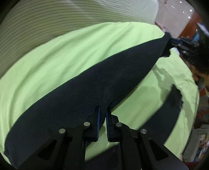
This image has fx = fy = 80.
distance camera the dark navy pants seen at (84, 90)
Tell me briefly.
Looks like 0.178 m.
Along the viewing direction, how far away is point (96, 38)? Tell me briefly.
The camera is 0.253 m from point (96, 38).
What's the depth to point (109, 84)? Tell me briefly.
I'd say 0.189 m.
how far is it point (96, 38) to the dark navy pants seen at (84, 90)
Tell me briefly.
I'd say 0.199 m.
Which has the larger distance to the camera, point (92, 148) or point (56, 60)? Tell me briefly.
Point (56, 60).
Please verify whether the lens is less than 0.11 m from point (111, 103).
No.
